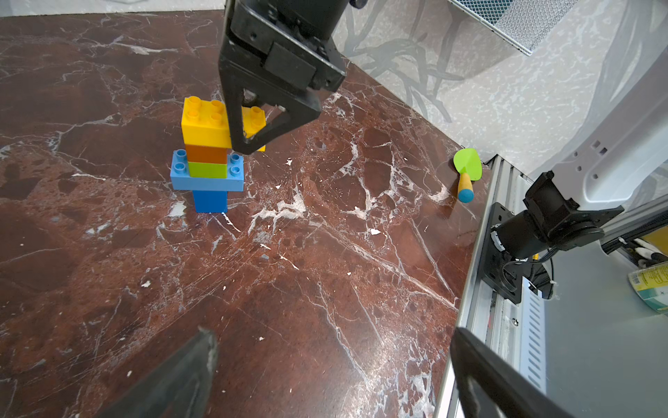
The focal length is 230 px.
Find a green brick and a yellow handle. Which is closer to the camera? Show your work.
Green brick: at (207, 170), depth: about 21.8 cm
Yellow handle: at (464, 190), depth: about 41.8 cm
Comparison: 21.8 < 41.8
Closer: green brick
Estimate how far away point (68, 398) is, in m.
0.163
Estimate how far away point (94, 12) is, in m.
0.381
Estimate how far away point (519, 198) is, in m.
0.550
